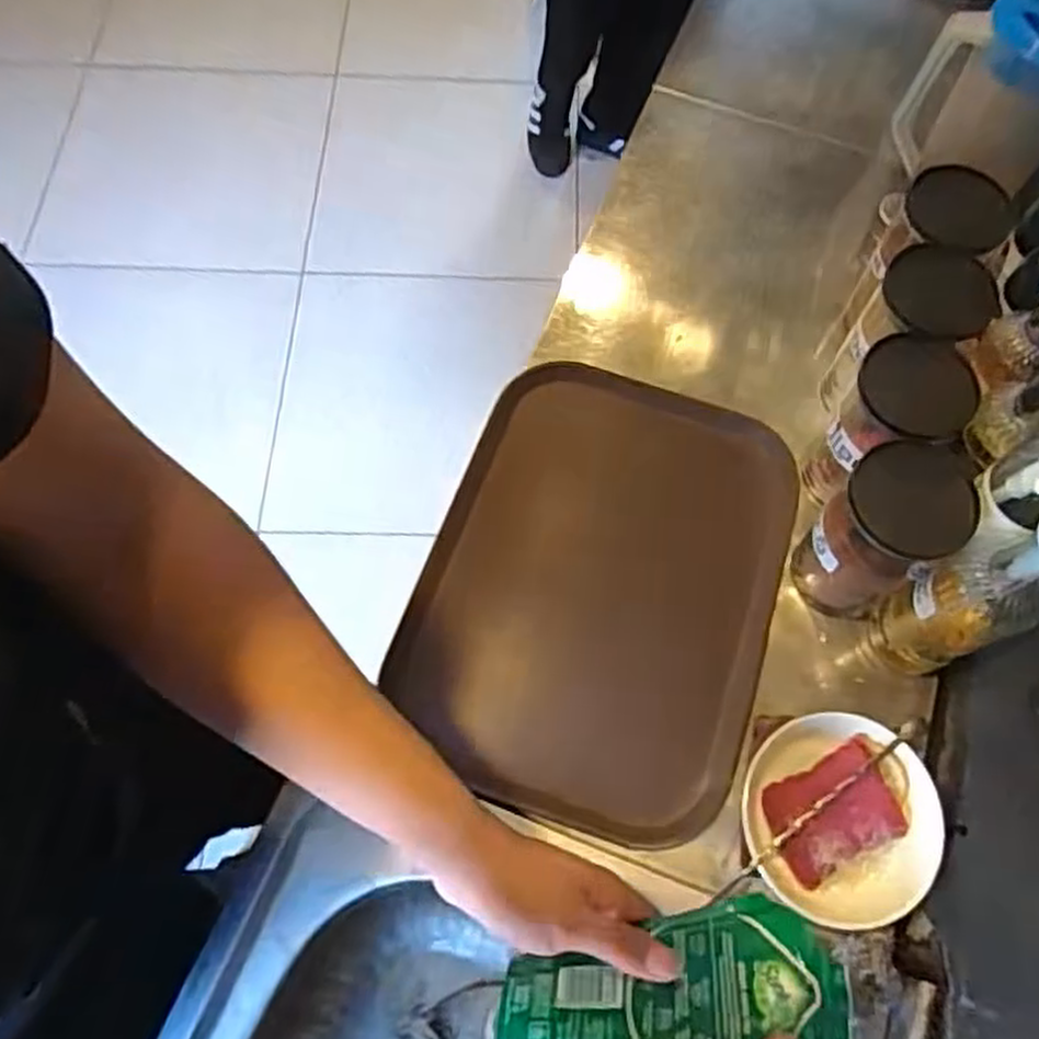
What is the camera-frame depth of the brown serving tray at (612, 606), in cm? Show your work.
Edge pixels: (667, 390), (525, 816)
True span parallel to the image plane ~ 40.7 cm
Span in the image = sqrt((667 - 525)**2 + (816 - 390)**2) = 449 px
Focal length ~ 810 px
Distance from the camera = focal length * true span / span in the image = 810 * 40.7 / 449 = 73.4 cm
